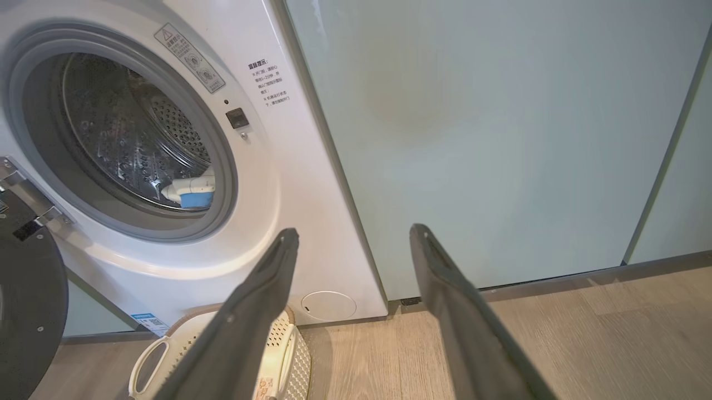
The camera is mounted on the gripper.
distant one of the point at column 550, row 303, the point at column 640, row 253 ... the point at column 550, row 303
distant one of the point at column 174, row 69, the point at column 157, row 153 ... the point at column 157, row 153
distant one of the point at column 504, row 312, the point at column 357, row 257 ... the point at column 504, row 312
